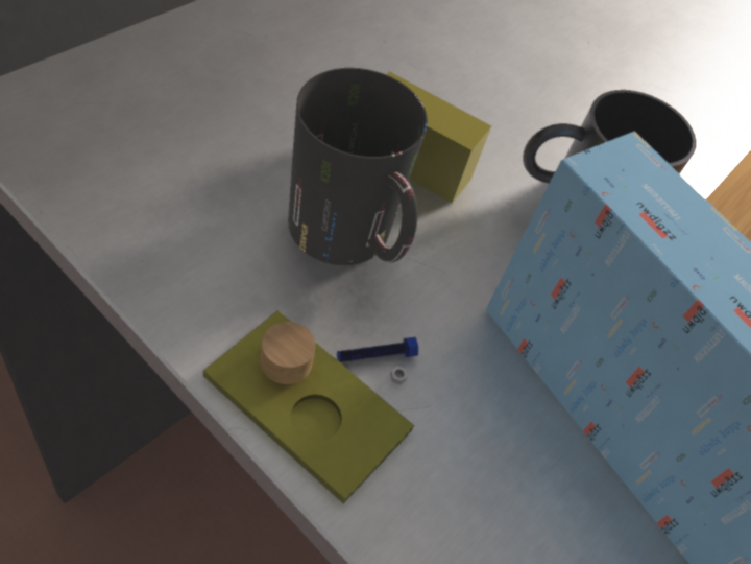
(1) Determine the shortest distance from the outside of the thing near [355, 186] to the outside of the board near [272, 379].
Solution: around 6 cm
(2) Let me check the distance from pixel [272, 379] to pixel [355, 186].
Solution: around 13 cm
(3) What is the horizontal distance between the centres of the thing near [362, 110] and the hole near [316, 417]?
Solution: around 16 cm
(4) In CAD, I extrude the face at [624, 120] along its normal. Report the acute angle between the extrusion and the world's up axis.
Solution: around 90°
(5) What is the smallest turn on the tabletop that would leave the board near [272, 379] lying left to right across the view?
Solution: around 40°
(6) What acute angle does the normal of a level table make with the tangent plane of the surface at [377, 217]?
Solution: around 2°
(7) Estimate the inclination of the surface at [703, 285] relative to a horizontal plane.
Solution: around 0°
